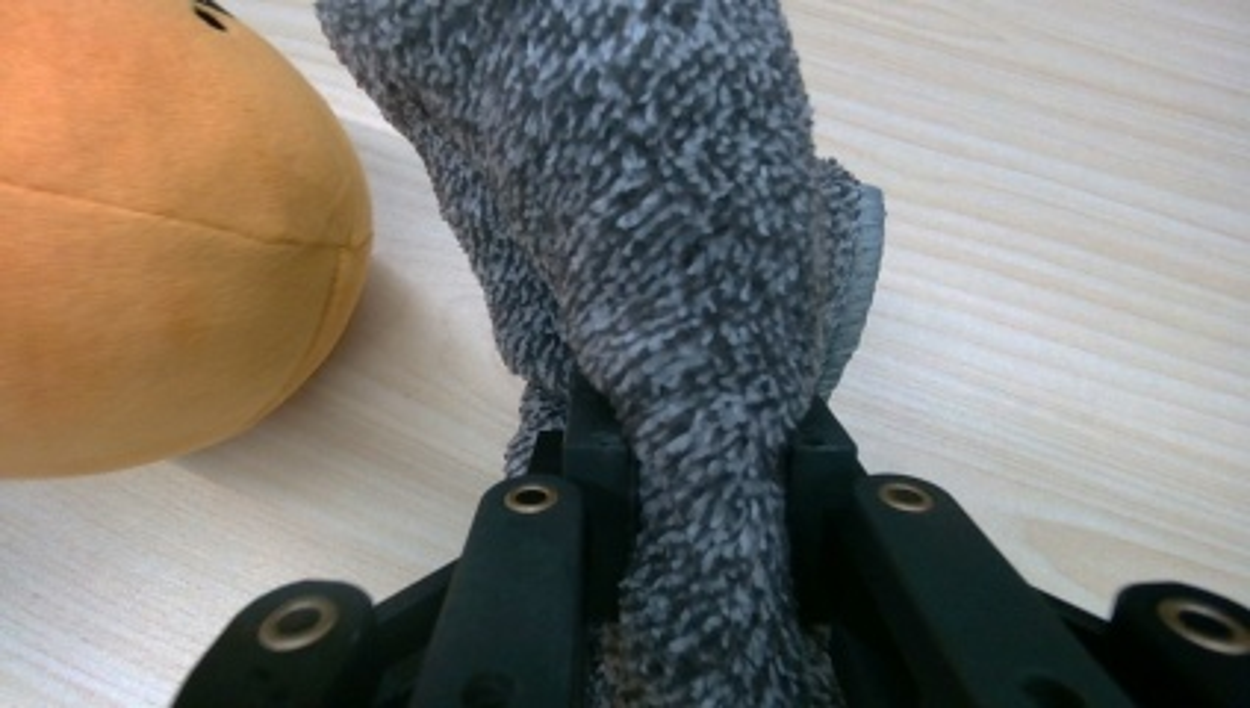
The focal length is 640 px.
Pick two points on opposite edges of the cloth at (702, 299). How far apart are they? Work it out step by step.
Actual span ≈ 6.0 cm
Edge pixels: (519, 375), (879, 227)
Apparent span = √((879 − 519)² + (375 − 227)²) = 389 px
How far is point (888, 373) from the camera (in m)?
0.182
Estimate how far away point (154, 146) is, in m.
0.115
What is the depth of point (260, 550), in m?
0.164
